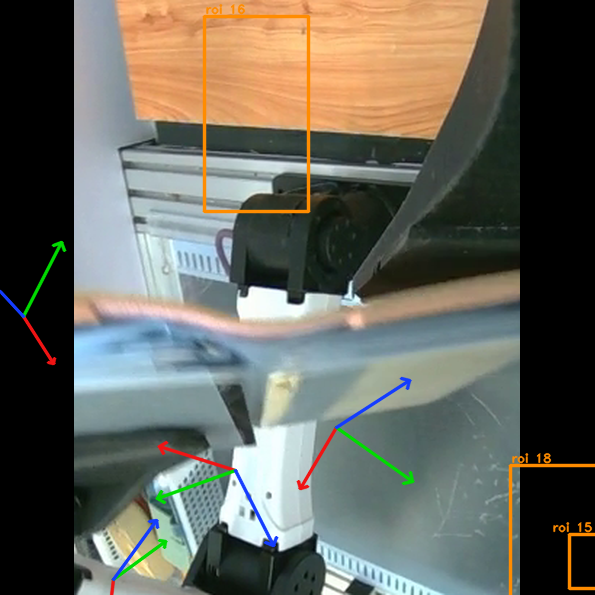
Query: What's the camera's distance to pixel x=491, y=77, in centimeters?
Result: It's roughly 7.6 cm from the lens.
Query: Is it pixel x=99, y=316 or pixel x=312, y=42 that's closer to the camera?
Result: Pixel x=99, y=316 is closer.
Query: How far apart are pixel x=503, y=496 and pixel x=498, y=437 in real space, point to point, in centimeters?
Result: roughly 6.6 cm
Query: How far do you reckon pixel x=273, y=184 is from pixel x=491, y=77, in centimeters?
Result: I get 53.4 cm.
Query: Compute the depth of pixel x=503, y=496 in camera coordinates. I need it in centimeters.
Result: It's 57.3 cm away.
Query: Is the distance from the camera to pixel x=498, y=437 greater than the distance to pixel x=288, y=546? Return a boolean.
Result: true
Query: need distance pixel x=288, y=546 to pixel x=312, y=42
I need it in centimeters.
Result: Around 39.2 cm.
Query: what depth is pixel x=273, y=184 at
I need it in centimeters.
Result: 60.3 cm.
